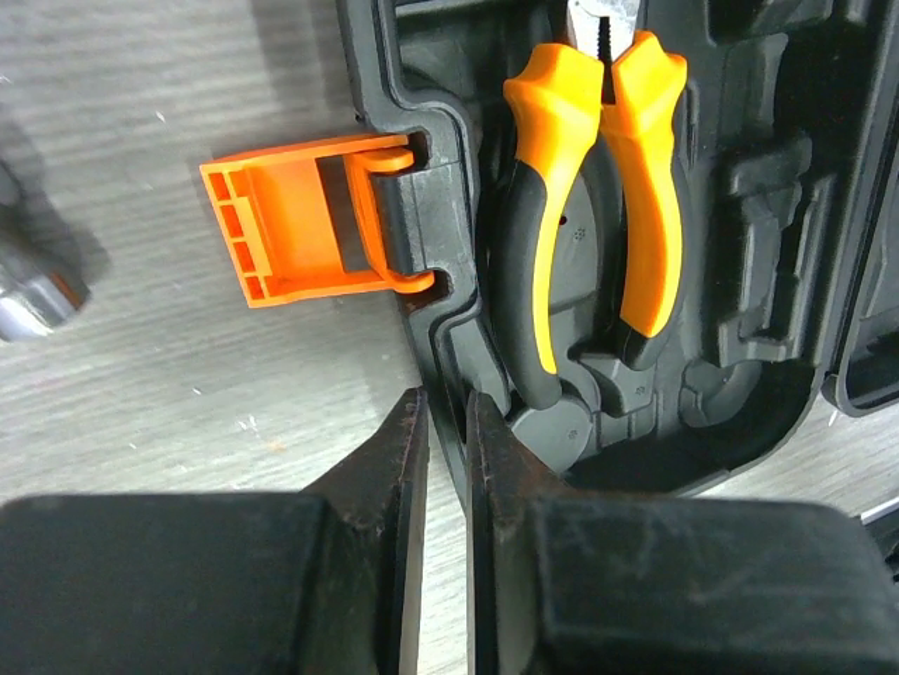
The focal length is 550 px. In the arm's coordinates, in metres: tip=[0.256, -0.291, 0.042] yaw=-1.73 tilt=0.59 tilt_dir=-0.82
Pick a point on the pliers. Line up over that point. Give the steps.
Pliers: pixel (613, 83)
Going straight down, the gripper lands at: (441, 402)
Error right in the image ≈ 0.034 m
Error up in the image ≈ 0.079 m
Image right, in the arm's axes = (cos(yaw), sin(yaw)) = (cos(-1.73), sin(-1.73)) = (-0.159, -0.987)
Image up, in the arm's axes = (-sin(yaw), cos(yaw)) = (0.987, -0.159)
Move = error right * image right + error up * image up = 0.034 * (-0.159, -0.987) + 0.079 * (0.987, -0.159) = (0.073, -0.046) m
Target = tip + move = (0.256, -0.291) + (0.073, -0.046) = (0.329, -0.337) m
Distance to move = sqrt(0.073^2 + (-0.046)^2) = 0.086 m
Lined up to begin with (within 0.02 m)? 0.086 >= 0.02, so no
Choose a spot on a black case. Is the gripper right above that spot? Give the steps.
Black case: pixel (784, 125)
Going straight down, the gripper lands at: (441, 402)
Error right in the image ≈ 0.110 m
Error up in the image ≈ 0.069 m
Image right, in the arm's axes = (cos(yaw), sin(yaw)) = (cos(-1.73), sin(-1.73)) = (-0.159, -0.987)
Image up, in the arm's axes = (-sin(yaw), cos(yaw)) = (0.987, -0.159)
Move = error right * image right + error up * image up = 0.110 * (-0.159, -0.987) + 0.069 * (0.987, -0.159) = (0.051, -0.120) m
Target = tip + move = (0.256, -0.291) + (0.051, -0.120) = (0.307, -0.411) m
Distance to move = sqrt(0.051^2 + (-0.120)^2) = 0.130 m
Lined up (within 0.02 m)? 0.130 >= 0.02, so no
